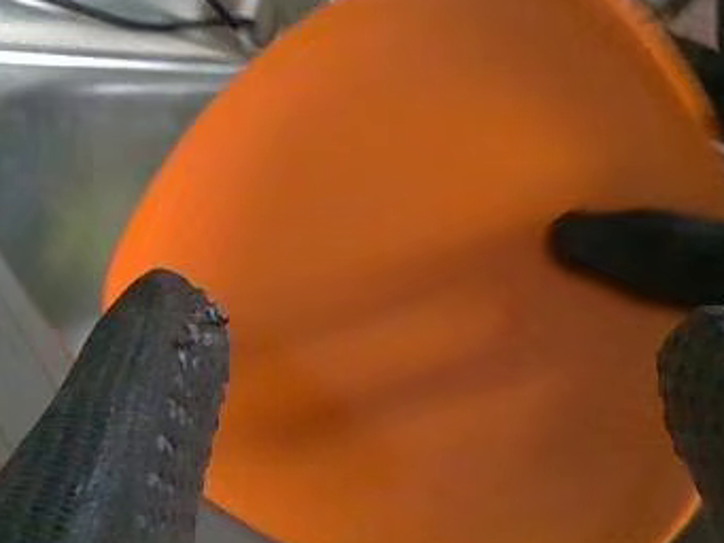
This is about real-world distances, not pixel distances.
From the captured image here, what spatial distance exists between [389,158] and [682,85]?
0.094m

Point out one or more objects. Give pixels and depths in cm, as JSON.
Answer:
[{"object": "plate", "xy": [410, 340], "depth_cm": 26.7}]

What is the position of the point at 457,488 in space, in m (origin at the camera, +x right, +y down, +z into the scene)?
(0.026, 0.060, 0.232)

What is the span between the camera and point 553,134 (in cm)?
27.3

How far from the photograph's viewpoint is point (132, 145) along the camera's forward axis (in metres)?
0.442

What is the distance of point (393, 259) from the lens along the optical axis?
0.277 m

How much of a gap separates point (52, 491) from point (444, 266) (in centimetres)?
21.8

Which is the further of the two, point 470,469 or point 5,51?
point 5,51

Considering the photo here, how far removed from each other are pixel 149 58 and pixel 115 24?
0.189ft

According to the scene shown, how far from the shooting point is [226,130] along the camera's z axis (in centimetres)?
29.0

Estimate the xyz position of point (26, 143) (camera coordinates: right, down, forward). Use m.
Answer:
(-0.153, -0.058, 0.388)

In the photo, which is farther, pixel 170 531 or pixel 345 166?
pixel 345 166

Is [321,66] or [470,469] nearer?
[470,469]

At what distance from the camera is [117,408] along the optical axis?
7.2 centimetres

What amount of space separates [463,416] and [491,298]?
0.135 feet

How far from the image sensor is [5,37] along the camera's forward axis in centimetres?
42.7

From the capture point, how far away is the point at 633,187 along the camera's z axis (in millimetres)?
263

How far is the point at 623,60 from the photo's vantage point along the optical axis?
0.261m
